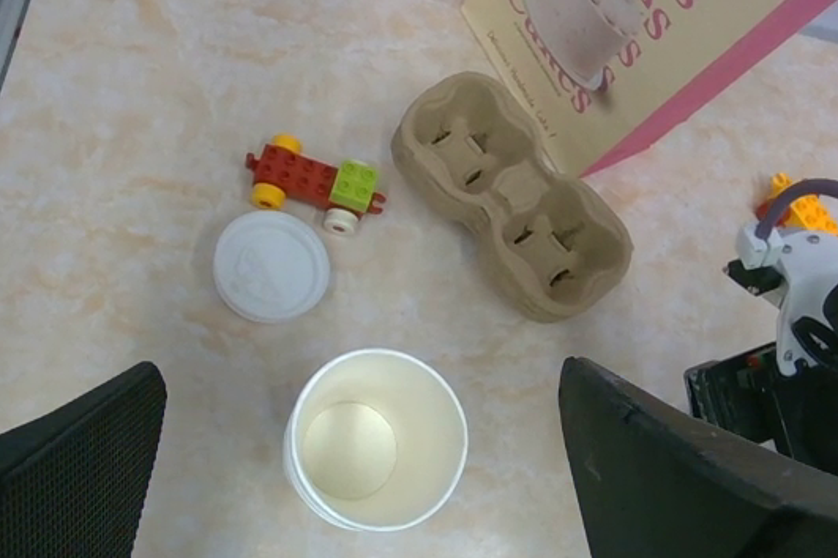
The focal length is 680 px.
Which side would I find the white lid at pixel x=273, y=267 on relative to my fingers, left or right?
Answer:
left
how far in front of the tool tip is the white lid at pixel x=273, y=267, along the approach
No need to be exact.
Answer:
282 mm
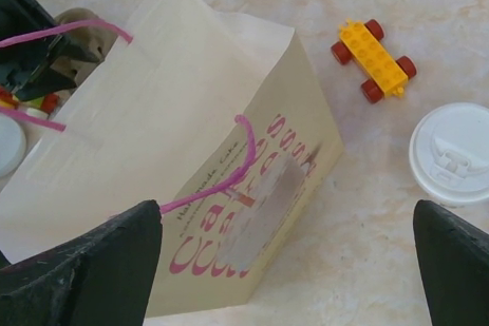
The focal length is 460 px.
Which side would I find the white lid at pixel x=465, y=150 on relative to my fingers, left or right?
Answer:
right
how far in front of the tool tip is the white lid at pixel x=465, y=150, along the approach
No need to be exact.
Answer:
163 mm
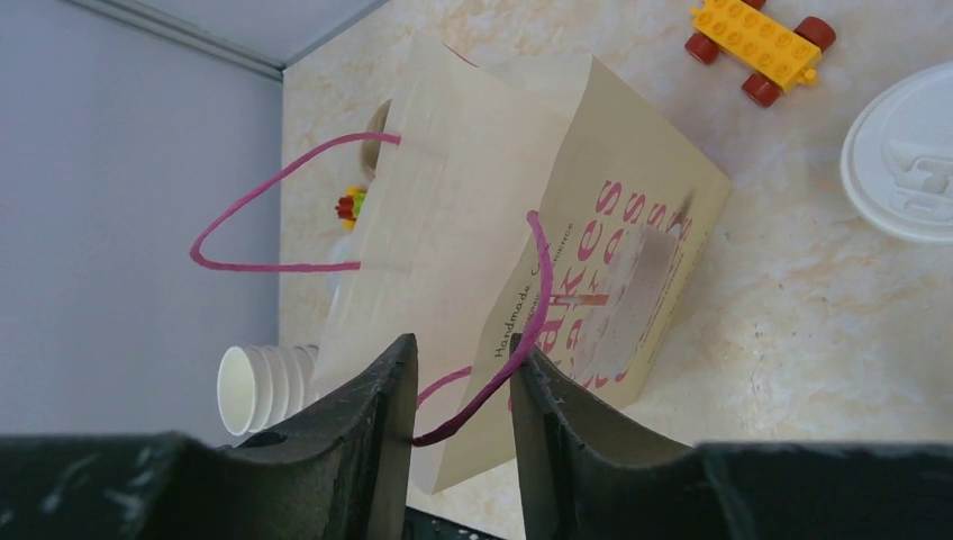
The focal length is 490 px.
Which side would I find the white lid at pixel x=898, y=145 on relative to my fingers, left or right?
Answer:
right
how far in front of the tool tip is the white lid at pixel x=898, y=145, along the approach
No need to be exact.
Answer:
124 mm
